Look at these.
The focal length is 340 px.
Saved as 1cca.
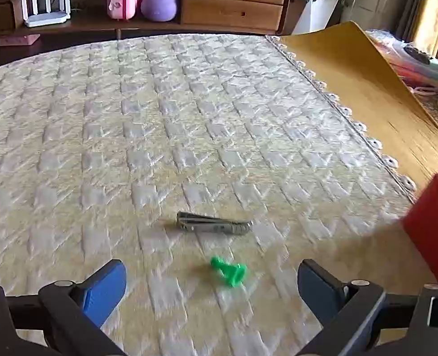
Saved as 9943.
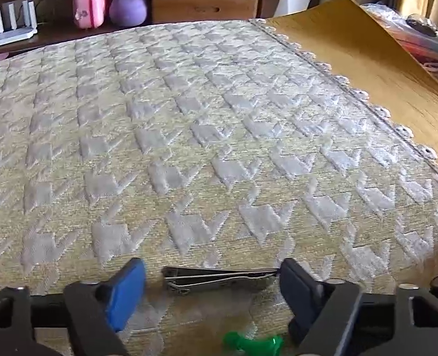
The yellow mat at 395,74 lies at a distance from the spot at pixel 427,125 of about 5.3 inches.
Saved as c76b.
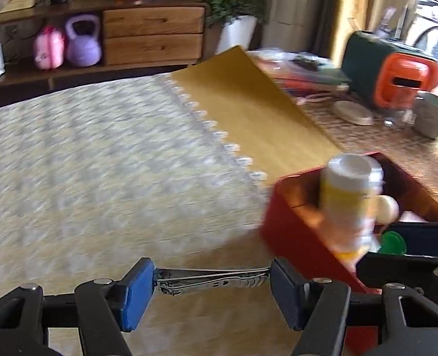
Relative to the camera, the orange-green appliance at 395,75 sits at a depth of 23.0 inches.
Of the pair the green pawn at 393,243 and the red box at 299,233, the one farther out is the red box.
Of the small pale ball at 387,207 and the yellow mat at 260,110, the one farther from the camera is the yellow mat.
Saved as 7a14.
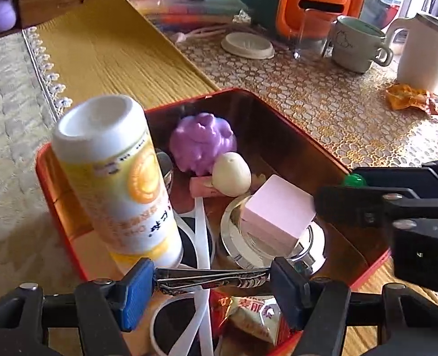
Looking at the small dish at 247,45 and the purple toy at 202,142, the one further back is the small dish.
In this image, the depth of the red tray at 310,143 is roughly 9.7 inches.
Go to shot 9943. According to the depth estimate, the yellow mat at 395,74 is 16.1 inches from the camera.
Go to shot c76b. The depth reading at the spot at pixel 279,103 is 22.9 inches.
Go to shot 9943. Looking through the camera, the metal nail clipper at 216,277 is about 6.2 inches away.
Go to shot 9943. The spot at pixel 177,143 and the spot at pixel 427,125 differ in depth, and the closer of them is the spot at pixel 177,143.
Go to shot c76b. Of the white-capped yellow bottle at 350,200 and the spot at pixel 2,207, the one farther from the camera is the spot at pixel 2,207.
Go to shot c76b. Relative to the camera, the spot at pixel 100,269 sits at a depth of 11.4 inches.
